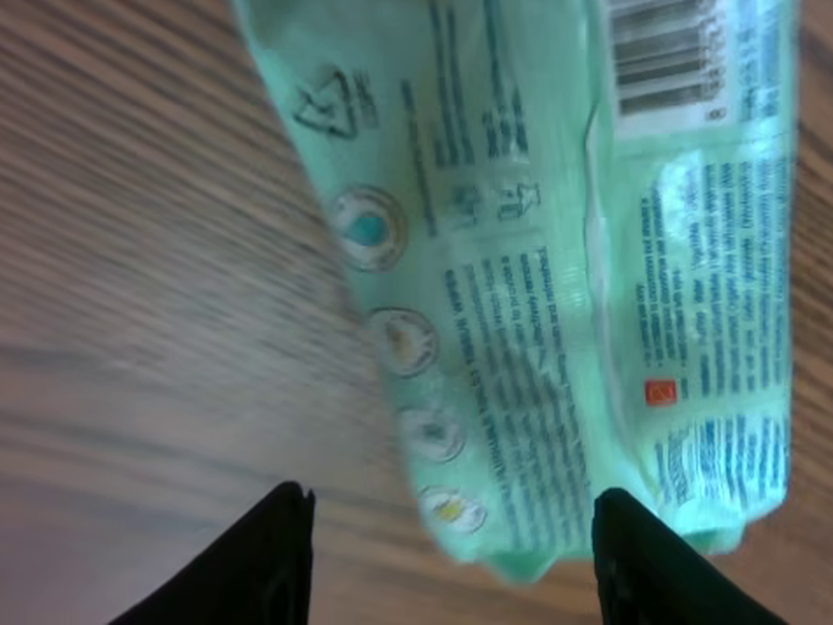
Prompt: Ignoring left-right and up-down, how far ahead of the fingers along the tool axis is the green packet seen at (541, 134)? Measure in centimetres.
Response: approx. 1.3cm

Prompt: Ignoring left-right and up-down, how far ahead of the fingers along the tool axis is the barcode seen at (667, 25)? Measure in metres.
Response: approx. 0.010m

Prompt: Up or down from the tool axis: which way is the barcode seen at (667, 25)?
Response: up

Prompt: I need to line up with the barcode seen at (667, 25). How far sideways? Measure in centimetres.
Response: 2.6cm right

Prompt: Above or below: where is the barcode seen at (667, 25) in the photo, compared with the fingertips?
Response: above

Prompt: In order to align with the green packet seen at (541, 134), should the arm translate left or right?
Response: right

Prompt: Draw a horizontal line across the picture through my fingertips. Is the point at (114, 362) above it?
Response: yes

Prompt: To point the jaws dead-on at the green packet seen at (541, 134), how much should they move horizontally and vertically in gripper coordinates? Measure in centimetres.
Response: 1.0cm right, 6.0cm up

